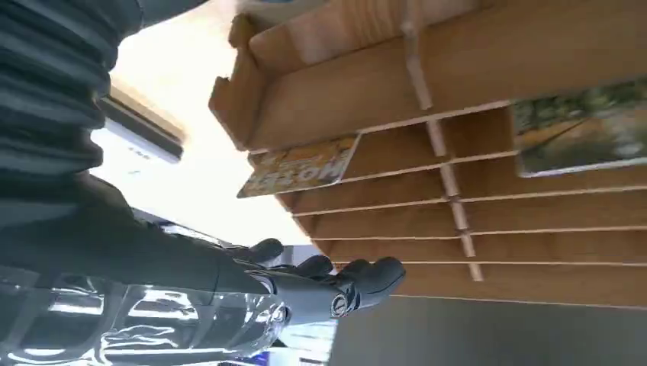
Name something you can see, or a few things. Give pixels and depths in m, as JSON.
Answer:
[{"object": "green card", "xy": [581, 130], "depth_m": 0.098}, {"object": "yellow card", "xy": [300, 168], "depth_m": 0.144}]

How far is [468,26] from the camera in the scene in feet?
0.46

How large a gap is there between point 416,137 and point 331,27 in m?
0.07

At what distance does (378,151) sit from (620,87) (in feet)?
0.30

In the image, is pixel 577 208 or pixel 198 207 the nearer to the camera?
pixel 577 208

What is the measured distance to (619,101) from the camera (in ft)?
0.32

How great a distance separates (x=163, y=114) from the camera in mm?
304

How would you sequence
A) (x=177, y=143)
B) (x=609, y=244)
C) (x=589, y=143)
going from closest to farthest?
(x=589, y=143)
(x=609, y=244)
(x=177, y=143)

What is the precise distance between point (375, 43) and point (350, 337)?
0.28 meters

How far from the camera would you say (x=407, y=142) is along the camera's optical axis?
0.16 meters

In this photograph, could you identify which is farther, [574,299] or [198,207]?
[198,207]

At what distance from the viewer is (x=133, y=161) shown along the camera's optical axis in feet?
1.07

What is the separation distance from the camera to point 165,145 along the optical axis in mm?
323

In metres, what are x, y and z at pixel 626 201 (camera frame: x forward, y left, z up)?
(0.144, -0.134, -0.007)

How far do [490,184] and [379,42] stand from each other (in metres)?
0.09

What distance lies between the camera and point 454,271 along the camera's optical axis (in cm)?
21.5

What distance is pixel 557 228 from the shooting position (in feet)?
0.50

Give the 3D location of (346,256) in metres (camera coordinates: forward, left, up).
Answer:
(0.229, -0.015, -0.049)
